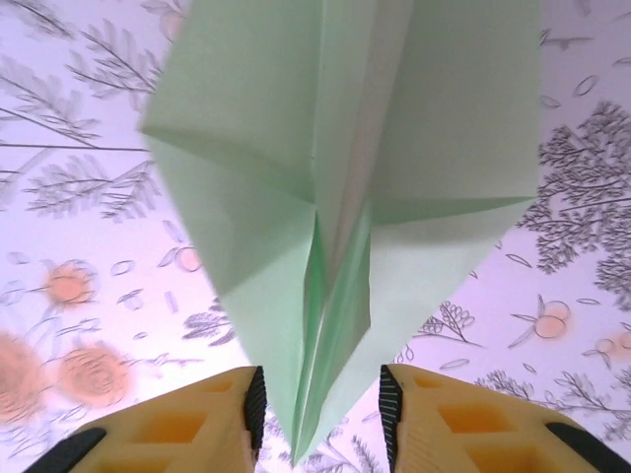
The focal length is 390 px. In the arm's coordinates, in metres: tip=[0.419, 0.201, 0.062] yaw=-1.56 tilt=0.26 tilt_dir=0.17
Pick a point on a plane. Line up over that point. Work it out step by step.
Plane: at (345, 187)
Spot straight below the gripper: (325, 328)
Offset right in the picture ≈ 0.006 m
Offset up in the picture ≈ 0.045 m
Picture right, in the arm's axes = (cos(yaw), sin(yaw)) = (cos(-1.56), sin(-1.56)) = (0.011, -1.000)
Picture up, in the arm's axes = (-sin(yaw), cos(yaw)) = (1.000, 0.011)
Move = offset right · picture right + offset up · picture up = 0.006 · (0.011, -1.000) + 0.045 · (1.000, 0.011) = (0.045, -0.006) m
Goal = tip + move = (0.419, 0.201) + (0.045, -0.006) = (0.464, 0.195) m
Length of the move = √(0.045² + (-0.006)²) = 0.045 m
Lined up before moving (within 0.02 m)? 0.045 ≥ 0.02, so no
